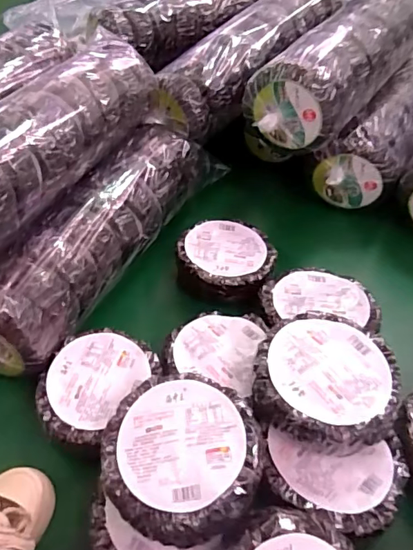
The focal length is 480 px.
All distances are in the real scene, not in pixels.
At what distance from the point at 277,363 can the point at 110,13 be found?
919 mm

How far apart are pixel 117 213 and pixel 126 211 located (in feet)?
0.08

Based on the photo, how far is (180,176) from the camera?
38.40 inches

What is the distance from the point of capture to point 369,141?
0.99 m

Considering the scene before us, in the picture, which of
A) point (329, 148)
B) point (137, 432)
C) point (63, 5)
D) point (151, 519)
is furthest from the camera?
point (63, 5)

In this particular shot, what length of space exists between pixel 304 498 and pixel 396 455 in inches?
5.68

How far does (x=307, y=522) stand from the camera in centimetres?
57.9

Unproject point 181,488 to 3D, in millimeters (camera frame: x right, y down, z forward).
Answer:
(-32, 232, 560)

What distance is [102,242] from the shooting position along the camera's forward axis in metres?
0.81

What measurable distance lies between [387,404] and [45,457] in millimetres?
487

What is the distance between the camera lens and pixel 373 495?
63.4 cm

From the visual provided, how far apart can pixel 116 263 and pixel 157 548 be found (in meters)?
0.43

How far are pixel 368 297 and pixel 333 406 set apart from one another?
270 mm

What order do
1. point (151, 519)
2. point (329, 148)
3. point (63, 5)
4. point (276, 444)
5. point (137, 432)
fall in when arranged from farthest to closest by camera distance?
1. point (63, 5)
2. point (329, 148)
3. point (276, 444)
4. point (137, 432)
5. point (151, 519)

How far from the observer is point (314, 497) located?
0.63 m

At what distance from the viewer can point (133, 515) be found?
0.55 m

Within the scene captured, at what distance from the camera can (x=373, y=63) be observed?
98.9 cm

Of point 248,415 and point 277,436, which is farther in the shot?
point 277,436

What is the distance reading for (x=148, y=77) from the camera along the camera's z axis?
3.217 feet

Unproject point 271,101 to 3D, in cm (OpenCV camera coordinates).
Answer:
(12.4, -33.9, 91.7)

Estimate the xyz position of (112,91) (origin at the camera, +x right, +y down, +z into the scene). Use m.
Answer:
(-0.182, -0.355, 0.874)

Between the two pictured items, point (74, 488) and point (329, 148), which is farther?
point (329, 148)

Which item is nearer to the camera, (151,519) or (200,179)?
(151,519)
